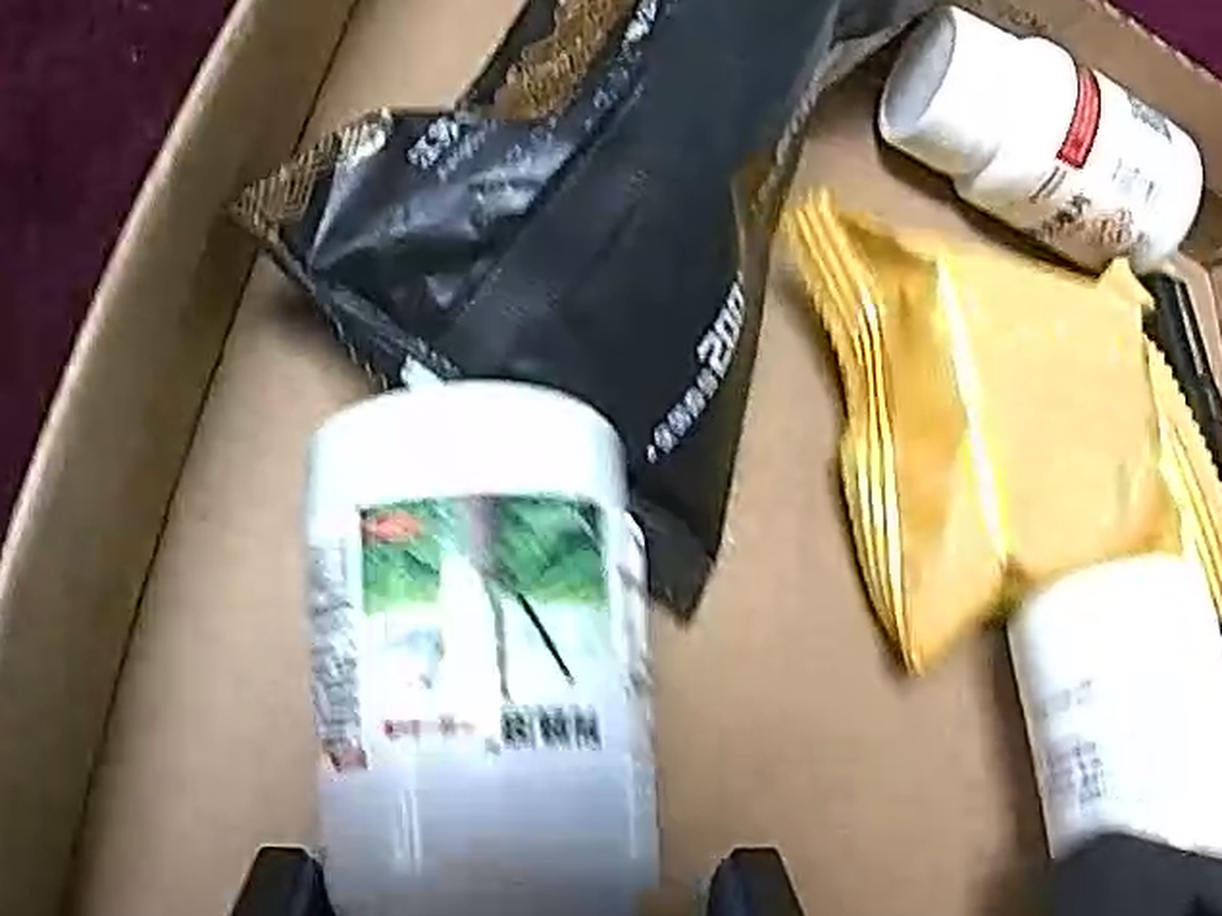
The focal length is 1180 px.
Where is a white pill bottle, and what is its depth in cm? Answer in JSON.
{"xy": [474, 543], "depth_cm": 10.8}
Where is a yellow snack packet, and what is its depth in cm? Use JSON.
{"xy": [1007, 447], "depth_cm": 14.8}
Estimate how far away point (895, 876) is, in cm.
15.2
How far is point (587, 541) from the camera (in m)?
0.113
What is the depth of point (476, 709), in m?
0.106
